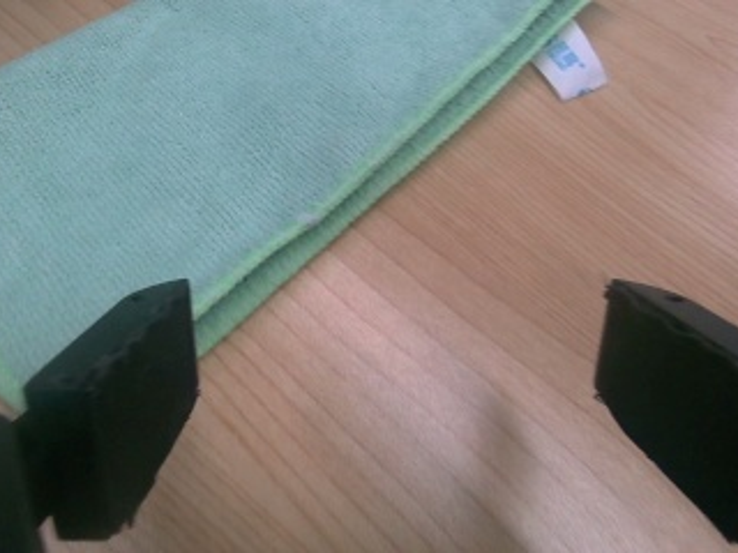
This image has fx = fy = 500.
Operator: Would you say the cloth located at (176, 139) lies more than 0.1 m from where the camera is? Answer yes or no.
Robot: yes
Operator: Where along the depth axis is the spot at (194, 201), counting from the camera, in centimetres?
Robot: 15.3 cm
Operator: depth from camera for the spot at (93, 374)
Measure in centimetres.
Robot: 6.2 cm
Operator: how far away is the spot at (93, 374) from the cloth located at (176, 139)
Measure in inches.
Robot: 4.7 in
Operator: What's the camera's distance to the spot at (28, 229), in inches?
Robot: 5.8 in
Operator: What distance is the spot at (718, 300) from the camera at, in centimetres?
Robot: 14.9 cm
